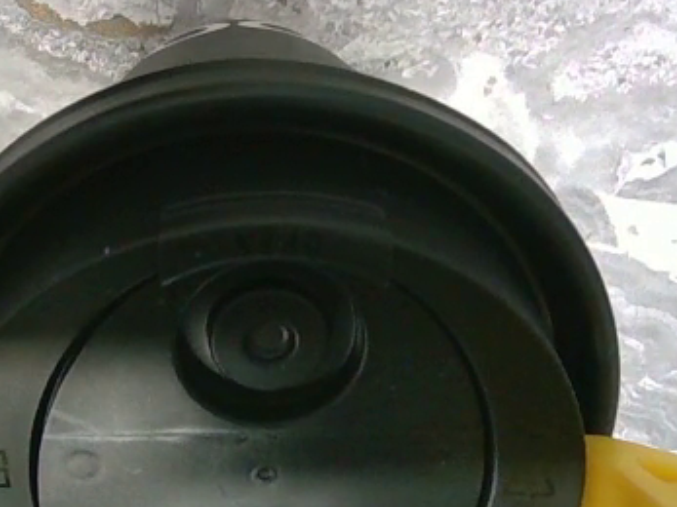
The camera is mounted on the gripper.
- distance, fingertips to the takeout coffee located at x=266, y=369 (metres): 0.023
